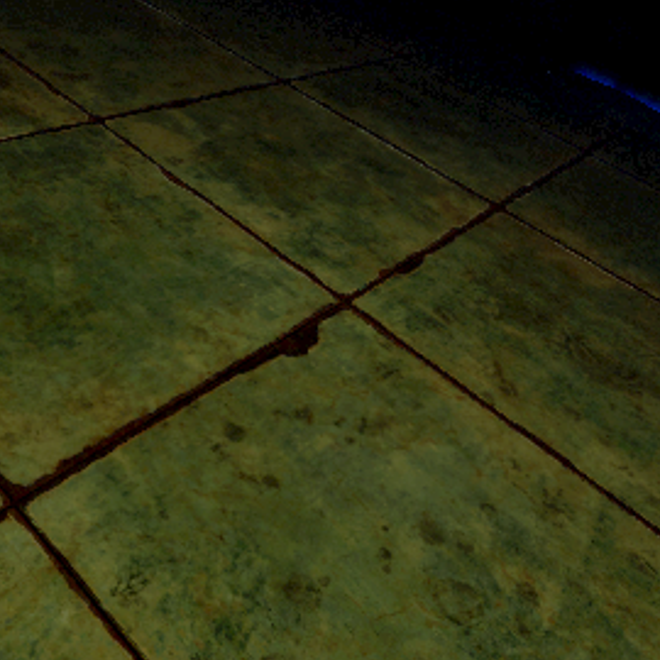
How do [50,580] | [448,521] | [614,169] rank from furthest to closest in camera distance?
[614,169]
[448,521]
[50,580]

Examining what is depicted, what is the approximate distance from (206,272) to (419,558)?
91 cm

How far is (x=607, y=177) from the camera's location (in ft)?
12.5

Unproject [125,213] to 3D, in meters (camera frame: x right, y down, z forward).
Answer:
(-0.61, -0.35, 2.26)

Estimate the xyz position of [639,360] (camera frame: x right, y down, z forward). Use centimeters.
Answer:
(92, 6, 262)

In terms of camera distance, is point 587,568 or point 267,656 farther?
point 587,568

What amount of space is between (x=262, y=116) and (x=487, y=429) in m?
1.62

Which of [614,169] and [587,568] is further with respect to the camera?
[614,169]

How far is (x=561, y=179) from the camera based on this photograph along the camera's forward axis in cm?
360

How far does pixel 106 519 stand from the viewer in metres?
1.52

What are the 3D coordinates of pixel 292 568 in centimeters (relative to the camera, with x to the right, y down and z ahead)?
(-8, 43, 160)

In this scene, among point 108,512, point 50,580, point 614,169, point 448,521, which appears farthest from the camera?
point 614,169

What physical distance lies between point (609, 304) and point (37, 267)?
1.90m

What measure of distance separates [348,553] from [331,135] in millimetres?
1936

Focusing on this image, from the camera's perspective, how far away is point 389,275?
2507mm

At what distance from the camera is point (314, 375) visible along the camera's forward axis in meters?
2.03

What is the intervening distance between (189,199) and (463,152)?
152cm

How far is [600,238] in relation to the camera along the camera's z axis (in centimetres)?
324

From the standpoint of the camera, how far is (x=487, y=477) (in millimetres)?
1984

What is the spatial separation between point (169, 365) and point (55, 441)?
353 millimetres

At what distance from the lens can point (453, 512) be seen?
1864 mm

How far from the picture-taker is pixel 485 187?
3.27 m

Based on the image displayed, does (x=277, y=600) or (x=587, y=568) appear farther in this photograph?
(x=587, y=568)
